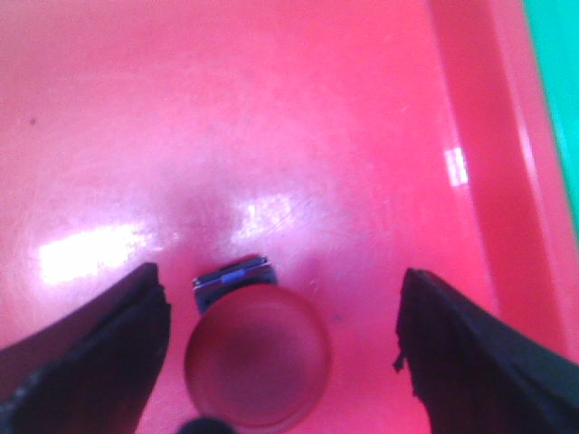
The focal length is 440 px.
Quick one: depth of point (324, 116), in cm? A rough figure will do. Roughly 19 cm.
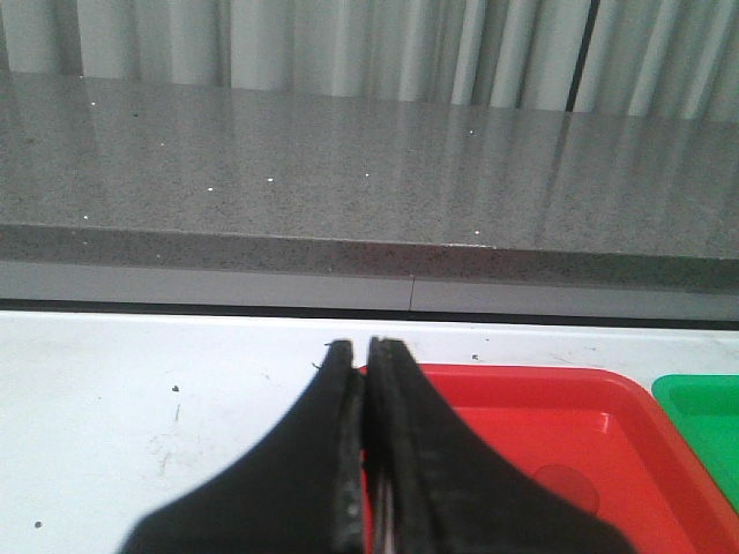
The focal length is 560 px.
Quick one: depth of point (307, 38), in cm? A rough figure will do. Roughly 113 cm.
